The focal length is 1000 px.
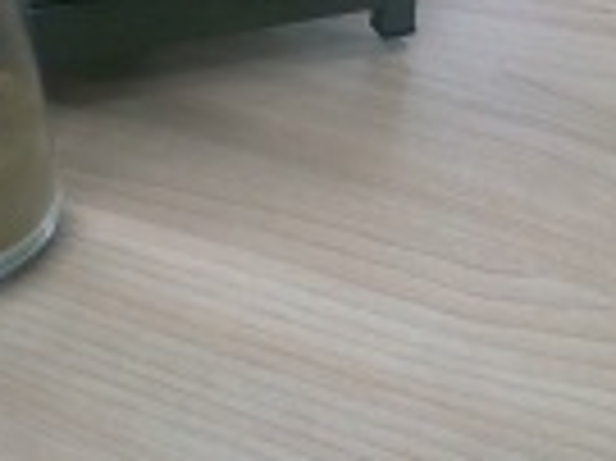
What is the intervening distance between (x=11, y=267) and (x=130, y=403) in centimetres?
4.5

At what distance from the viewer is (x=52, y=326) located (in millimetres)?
233

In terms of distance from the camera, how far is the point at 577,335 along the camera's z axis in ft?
0.733

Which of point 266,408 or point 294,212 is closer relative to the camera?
point 266,408

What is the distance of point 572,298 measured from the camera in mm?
232

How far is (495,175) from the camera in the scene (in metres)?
0.269

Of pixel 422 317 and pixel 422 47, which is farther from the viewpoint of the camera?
pixel 422 47

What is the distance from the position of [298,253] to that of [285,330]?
0.090 feet

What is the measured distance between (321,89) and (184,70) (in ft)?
0.152

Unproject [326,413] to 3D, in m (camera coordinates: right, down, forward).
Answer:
(0.003, 0.038, 0.210)

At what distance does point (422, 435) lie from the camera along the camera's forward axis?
0.669 feet

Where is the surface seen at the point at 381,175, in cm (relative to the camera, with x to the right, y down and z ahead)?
(1.9, -1.5, 27.1)

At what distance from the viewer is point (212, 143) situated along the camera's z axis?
286mm

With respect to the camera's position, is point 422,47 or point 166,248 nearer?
point 166,248

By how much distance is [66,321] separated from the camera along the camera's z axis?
233 mm

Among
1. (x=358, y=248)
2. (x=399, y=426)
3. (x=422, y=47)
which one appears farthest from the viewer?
(x=422, y=47)

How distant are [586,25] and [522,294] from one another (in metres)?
0.133

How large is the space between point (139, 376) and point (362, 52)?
0.485 feet

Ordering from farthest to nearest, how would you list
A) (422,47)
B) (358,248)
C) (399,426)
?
1. (422,47)
2. (358,248)
3. (399,426)

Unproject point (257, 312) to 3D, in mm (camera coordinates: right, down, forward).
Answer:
(-12, 19, 234)

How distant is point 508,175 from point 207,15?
9.4 centimetres

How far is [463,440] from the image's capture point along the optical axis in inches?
7.99

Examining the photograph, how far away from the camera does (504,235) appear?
250 mm
